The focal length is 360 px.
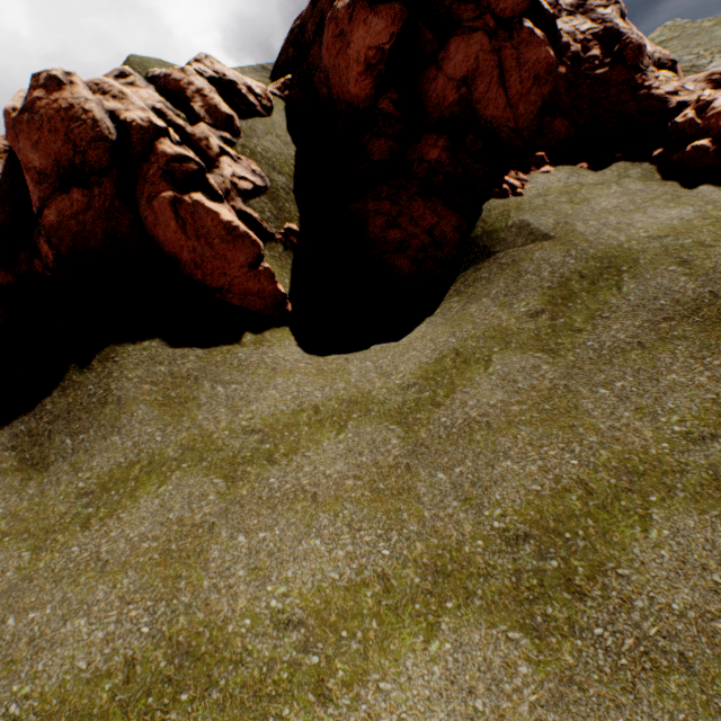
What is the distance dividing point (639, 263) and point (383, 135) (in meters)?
8.21

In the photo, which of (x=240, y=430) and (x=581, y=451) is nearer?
(x=581, y=451)

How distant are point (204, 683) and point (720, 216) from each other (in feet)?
39.0

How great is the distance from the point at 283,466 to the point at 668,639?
522 cm

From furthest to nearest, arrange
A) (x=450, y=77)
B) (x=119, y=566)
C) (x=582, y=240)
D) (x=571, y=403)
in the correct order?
(x=450, y=77) > (x=582, y=240) > (x=571, y=403) > (x=119, y=566)

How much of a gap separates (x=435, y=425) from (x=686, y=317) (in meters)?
4.68

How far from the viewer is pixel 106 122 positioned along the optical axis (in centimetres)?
759

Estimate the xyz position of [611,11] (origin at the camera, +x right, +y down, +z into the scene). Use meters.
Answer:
(7.68, -10.68, 11.05)

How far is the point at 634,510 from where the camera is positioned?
468 centimetres

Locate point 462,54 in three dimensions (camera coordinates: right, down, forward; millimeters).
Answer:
(2775, -8325, 9812)

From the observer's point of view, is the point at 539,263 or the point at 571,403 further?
the point at 539,263

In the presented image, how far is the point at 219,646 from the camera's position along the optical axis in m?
4.23

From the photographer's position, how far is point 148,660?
4219 mm

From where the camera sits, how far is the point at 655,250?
281 inches

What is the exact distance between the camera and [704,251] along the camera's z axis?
22.2ft

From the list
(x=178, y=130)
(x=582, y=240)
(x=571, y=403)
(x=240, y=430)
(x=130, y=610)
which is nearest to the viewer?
(x=130, y=610)

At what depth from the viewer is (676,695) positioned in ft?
11.8

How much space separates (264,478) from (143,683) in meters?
2.67

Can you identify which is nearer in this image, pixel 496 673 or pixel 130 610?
pixel 496 673

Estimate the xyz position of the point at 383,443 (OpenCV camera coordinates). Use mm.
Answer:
(399, 1429, 6223)

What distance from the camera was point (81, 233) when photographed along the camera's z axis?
27.0 ft

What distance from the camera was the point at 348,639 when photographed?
422cm

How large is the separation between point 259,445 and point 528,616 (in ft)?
15.2
